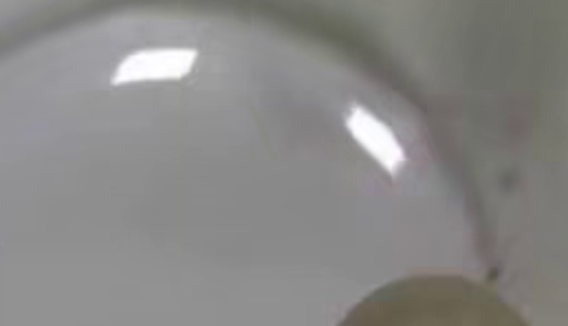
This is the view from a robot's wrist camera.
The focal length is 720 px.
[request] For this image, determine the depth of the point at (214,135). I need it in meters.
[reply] It's roughly 0.401 m from the lens.
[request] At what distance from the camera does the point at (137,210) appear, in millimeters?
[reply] Roughly 399 mm.
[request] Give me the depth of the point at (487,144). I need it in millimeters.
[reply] Close to 421 mm.
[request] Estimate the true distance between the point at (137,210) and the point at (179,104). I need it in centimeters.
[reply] My estimate is 6.0 cm.
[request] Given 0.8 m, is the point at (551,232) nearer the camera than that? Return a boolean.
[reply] true
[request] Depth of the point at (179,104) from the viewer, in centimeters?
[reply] Somewhere near 39.7 cm.
